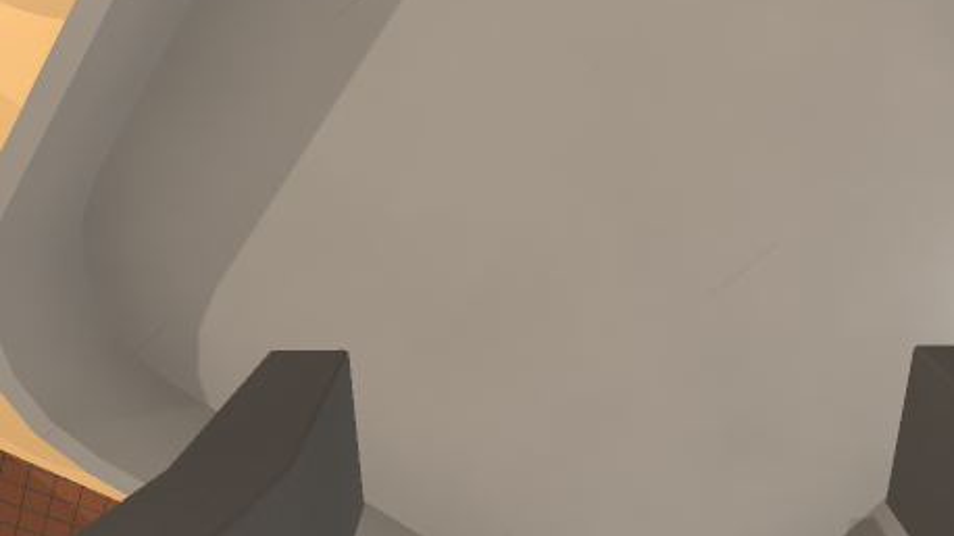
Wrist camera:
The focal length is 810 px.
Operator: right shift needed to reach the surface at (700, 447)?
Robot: yes
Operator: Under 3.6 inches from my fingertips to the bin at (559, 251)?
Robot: no
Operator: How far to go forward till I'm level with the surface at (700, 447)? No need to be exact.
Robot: 7 inches ahead.
